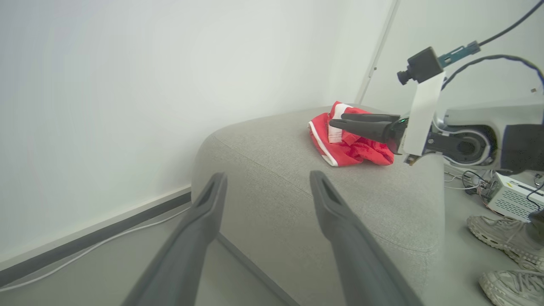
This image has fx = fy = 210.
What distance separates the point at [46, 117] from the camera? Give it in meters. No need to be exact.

0.37 m

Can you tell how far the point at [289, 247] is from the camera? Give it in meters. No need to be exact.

0.39 m

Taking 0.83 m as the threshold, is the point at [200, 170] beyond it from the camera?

no

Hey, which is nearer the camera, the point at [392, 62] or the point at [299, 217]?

the point at [299, 217]

